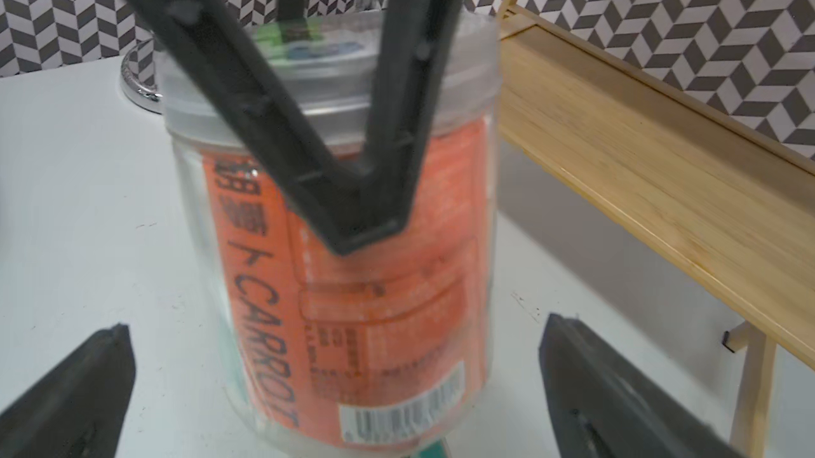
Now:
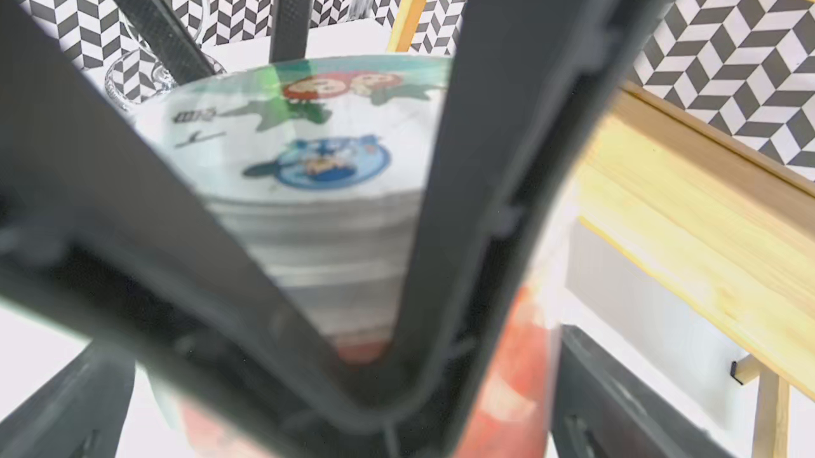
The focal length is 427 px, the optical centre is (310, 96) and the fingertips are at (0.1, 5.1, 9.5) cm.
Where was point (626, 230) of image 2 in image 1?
[606, 190]
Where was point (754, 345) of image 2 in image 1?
[718, 287]
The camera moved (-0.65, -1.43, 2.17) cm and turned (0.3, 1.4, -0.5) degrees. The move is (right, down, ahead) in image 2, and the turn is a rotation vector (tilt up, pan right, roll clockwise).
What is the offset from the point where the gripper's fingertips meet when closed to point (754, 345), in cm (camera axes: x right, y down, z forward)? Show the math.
In image 1: (718, 287)
Lens distortion: small
Without the rotation = (718, 287) rotated by (-0.3, -1.4, 0.5) degrees = (698, 289)
Disparity in x = 698 − 754 = -56 px
Pixels from centre = 698 − 310 = 388 px
Depth = (focal length × move right − pixels from centre × move ahead) ÷ disparity = (427 × (-0.65) − 388 × 2.17) ÷ (-56) = (-277.55 − 841.96) ÷ (-56) = -1119.51 ÷ (-56) = 20.0 cm
Right of the camera ≈ 20.9 cm
Down from the camera ≈ 10.9 cm
From the fingertips = (right, down, depth) − fingertips = (20.9, 10.9, 20.0) − (0.1, 5.1, 9.5) = (20.8, 5.8, 10.5) cm
Is that point where the fingertips would close? no
